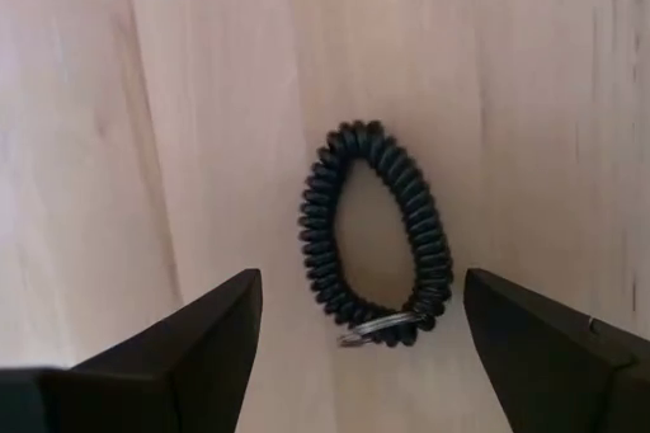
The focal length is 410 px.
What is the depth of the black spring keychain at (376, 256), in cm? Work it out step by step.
Actual span ≈ 6.0 cm
Edges: (347, 124), (396, 344)
Span in the image = √((396 - 347)² + (344 - 124)²) = 225 px
Distance from the camera = focal length × actual span / span in the image = 410 × 6.0 / 225 = 10.9 cm
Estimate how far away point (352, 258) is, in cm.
11.7
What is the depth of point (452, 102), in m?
0.106
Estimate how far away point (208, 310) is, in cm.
7.9
